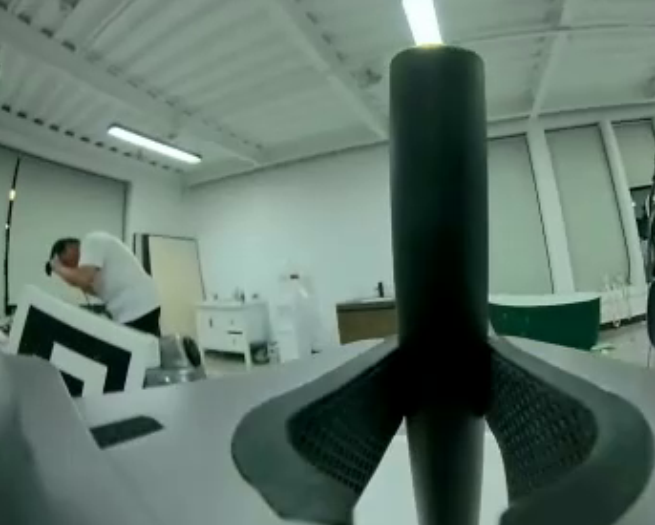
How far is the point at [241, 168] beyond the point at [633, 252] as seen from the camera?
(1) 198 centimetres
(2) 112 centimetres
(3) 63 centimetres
(1)
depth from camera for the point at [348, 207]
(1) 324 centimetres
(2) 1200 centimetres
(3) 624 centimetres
(1)
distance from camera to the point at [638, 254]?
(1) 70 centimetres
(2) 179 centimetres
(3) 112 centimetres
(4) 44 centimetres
(2)
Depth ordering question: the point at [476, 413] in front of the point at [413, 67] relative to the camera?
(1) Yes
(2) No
(2)
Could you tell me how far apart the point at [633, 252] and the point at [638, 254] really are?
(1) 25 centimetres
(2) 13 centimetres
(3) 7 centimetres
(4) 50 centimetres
(3)
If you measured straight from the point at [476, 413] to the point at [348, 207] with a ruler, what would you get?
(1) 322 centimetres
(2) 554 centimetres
(1)
